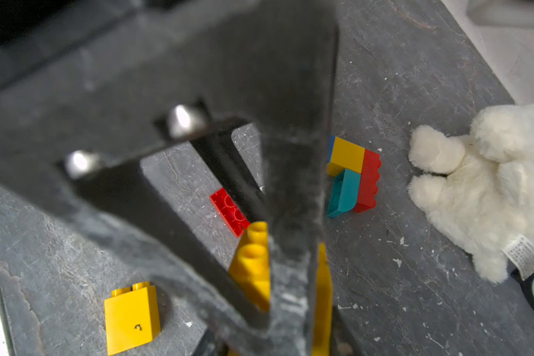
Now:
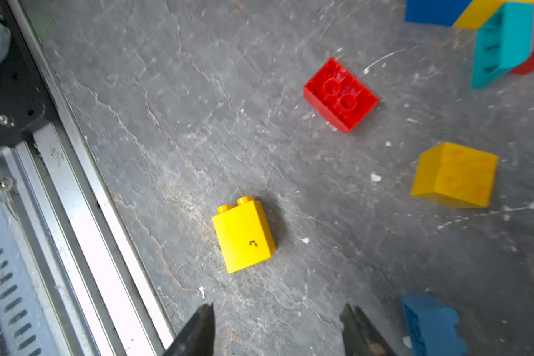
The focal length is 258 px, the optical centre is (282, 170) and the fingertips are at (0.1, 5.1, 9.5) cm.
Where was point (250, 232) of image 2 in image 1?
[138, 316]
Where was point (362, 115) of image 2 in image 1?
[247, 226]
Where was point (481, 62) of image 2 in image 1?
[333, 201]
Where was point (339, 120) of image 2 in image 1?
[231, 226]
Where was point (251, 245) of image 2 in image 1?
[136, 329]
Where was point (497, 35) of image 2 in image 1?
[340, 188]
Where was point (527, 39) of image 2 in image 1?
[354, 195]
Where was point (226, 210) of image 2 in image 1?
[119, 294]
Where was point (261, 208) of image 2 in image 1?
[154, 292]
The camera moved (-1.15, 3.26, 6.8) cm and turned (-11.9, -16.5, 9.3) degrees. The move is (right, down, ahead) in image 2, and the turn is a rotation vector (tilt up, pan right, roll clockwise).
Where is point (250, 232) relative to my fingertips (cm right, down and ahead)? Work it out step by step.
Same point in image 1: (138, 316)
Lens distortion: small, but non-square pixels can throw off triangulation
Depth ≈ 17.1 cm
Right of the camera ≈ -2.1 cm
Down from the camera ≈ 3.9 cm
Offset = (right, down, depth) − fingertips = (-2.1, 3.9, 17.1) − (0.1, 5.1, 9.5) = (-2.2, -1.2, 7.6) cm
Between the fingers? no
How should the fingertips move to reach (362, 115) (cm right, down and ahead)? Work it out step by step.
Same point in image 1: (247, 226)
Lens distortion: small, but non-square pixels can throw off triangulation
Depth ≈ 18.2 cm
Right of the camera ≈ 5.7 cm
Down from the camera ≈ -3.6 cm
Offset = (right, down, depth) − fingertips = (5.7, -3.6, 18.2) − (0.1, 5.1, 9.5) = (5.6, -8.7, 8.7) cm
Between the fingers? no
